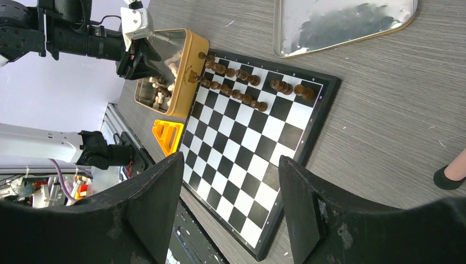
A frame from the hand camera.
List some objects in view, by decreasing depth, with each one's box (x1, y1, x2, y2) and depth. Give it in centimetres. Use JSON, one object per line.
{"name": "yellow plastic object", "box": [152, 120, 184, 156], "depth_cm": 56.6}
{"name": "yellow plastic object", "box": [135, 29, 209, 118], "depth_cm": 49.1}
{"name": "brown wooden chess piece", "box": [198, 52, 215, 62], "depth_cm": 45.1}
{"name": "brown wooden chess piece", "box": [220, 84, 232, 96], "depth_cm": 42.4}
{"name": "black and white chessboard", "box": [179, 51, 340, 261], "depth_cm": 40.8}
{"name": "brown wooden chess piece", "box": [232, 90, 253, 105], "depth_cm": 38.6}
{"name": "brown wooden chess piece", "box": [235, 69, 260, 86], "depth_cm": 37.9}
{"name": "brown wooden chess piece", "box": [251, 100, 268, 112], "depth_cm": 36.0}
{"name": "silver metal tray", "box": [273, 0, 418, 58], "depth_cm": 35.9}
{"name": "brown wooden chess piece", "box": [270, 80, 293, 95], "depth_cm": 32.8}
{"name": "brown wooden chess piece", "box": [294, 84, 315, 101], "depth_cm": 31.1}

